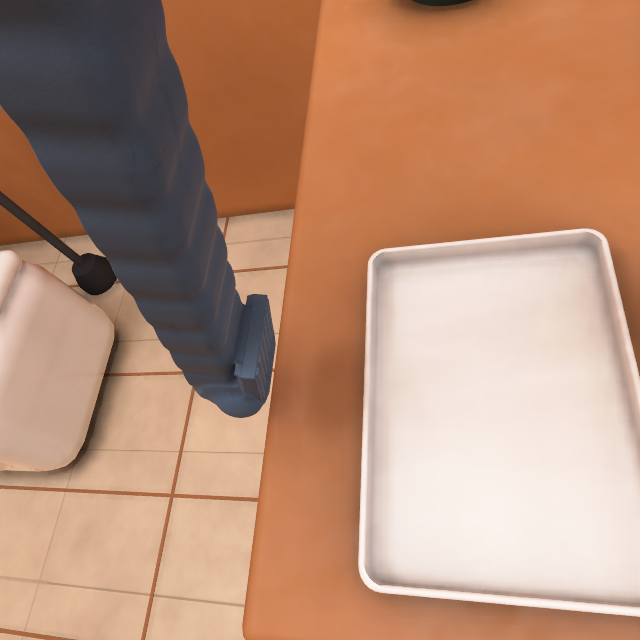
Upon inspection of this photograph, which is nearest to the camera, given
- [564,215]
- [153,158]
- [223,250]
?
[153,158]

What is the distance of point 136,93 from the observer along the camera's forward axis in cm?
8.4

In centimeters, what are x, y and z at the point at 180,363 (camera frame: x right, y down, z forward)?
(-5.3, 1.6, 18.5)

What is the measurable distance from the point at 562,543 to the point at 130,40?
226 mm

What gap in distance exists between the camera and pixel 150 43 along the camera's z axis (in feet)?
0.289

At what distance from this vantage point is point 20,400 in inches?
40.40

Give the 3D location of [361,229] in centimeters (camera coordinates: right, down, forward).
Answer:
(2.6, -5.7, 30.7)

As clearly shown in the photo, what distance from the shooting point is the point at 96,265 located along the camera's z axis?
1.431m

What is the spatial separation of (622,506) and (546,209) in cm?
15.9

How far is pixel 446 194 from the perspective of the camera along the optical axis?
30.2cm

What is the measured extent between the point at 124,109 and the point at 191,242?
0.151 feet

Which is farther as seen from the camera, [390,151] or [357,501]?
[390,151]

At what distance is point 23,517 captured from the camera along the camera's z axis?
1201 millimetres

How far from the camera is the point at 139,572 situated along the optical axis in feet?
3.481

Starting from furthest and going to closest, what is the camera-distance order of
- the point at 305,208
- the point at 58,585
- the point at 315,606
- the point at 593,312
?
1. the point at 58,585
2. the point at 305,208
3. the point at 593,312
4. the point at 315,606

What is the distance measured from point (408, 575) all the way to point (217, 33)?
103.4cm

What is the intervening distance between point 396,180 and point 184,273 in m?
0.222

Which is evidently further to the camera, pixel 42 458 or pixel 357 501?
pixel 42 458

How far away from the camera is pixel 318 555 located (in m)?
0.228

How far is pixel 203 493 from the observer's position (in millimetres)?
1102

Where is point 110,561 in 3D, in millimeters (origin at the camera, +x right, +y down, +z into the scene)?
(-468, 539, 1090)

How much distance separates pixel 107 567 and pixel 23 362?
0.488 meters

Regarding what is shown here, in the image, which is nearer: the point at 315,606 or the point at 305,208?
the point at 315,606
